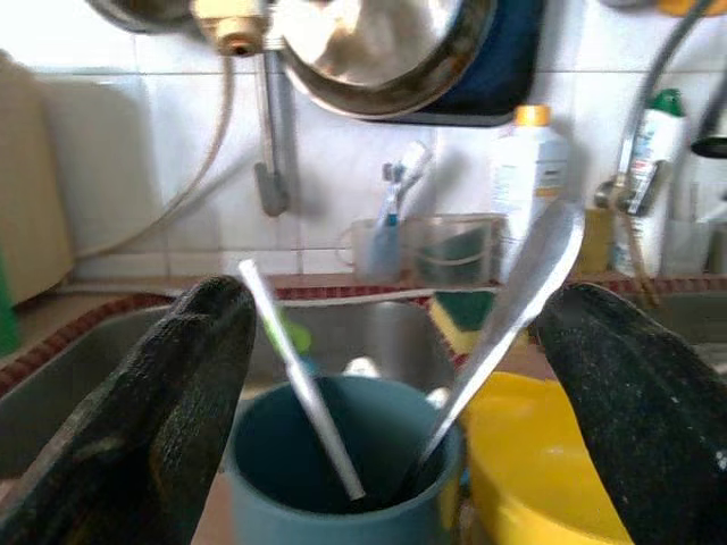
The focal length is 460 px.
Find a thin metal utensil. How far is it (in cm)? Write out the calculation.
Position in the image: (307, 391)
Opposite edges: (244, 260), (358, 499)
Size in the image = sqrt((358 - 244)^2 + (499 - 260)^2) = 265 px
Real size ≈ 11.2 cm
Distance = focal length * real size / size in the image = 460 * 11.2 / 265 = 19.4 cm
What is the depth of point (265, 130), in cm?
57.2
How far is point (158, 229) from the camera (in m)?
0.623
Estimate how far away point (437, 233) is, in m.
0.538
